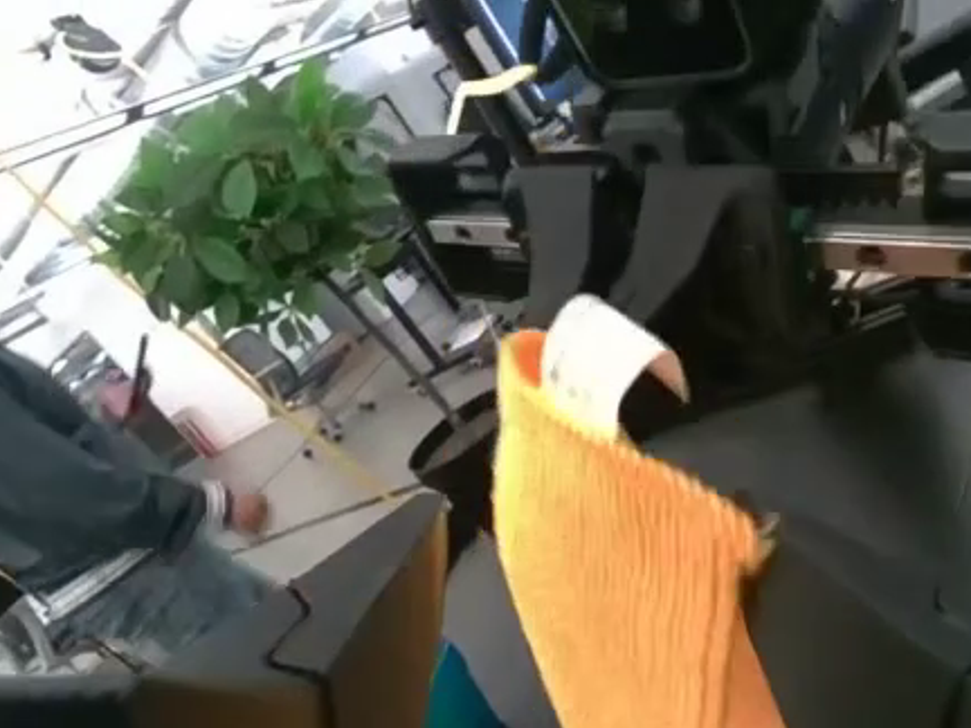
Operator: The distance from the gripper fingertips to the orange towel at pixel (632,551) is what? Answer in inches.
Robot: 0.4 inches
